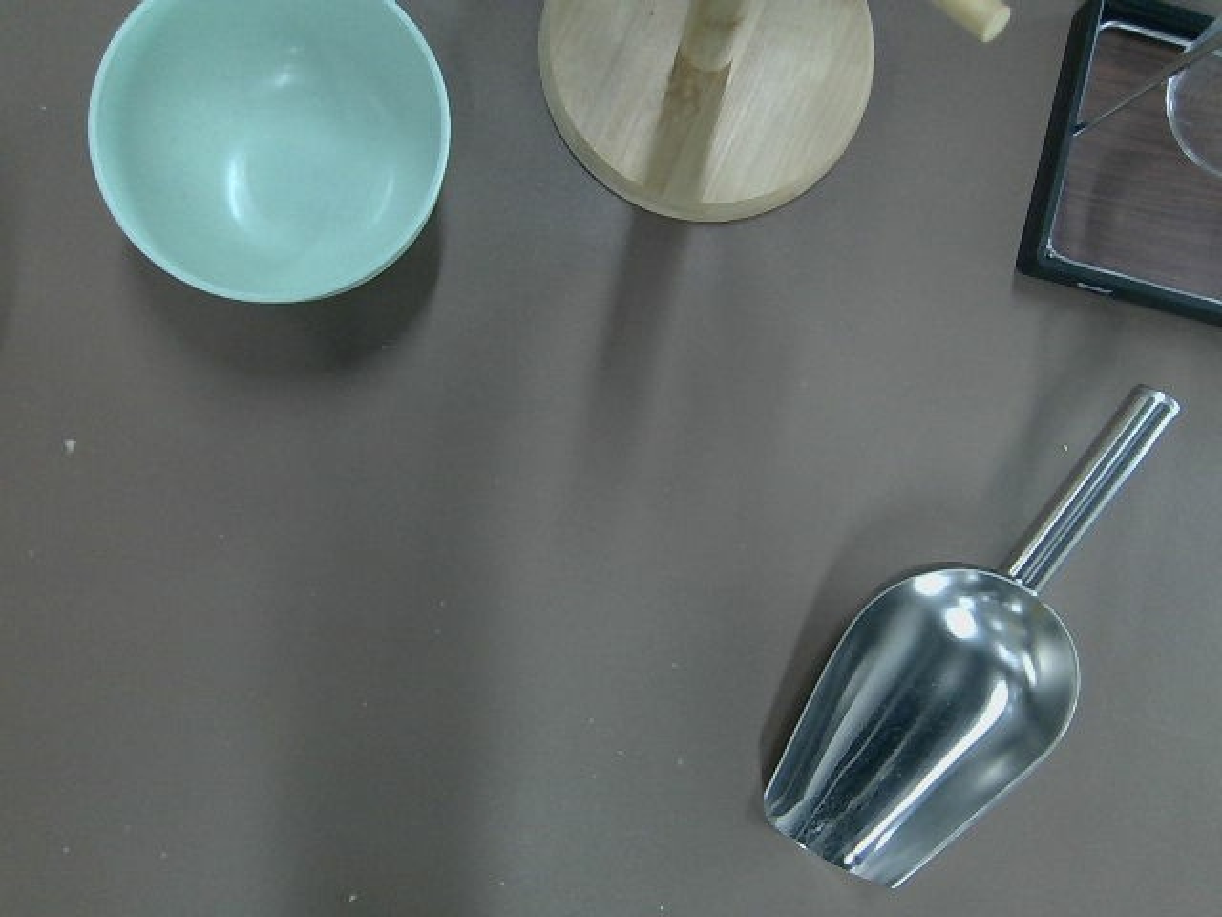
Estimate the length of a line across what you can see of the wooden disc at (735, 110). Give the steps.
Physical span ≈ 13.7 cm
Edges: (552, 110), (862, 110)
Apparent span = 862 − 552 = 310 px
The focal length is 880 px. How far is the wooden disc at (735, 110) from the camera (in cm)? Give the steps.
Depth = focal length × physical span ÷ apparent span = 880 × 13.7 ÷ 310 = 38.9 cm
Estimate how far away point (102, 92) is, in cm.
32.9
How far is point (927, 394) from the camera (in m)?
0.400
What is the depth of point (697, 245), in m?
0.397
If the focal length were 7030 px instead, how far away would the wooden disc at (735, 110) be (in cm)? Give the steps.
Depth = focal length × physical span ÷ apparent span = 7030 × 13.7 ÷ 310 = 310.7 cm
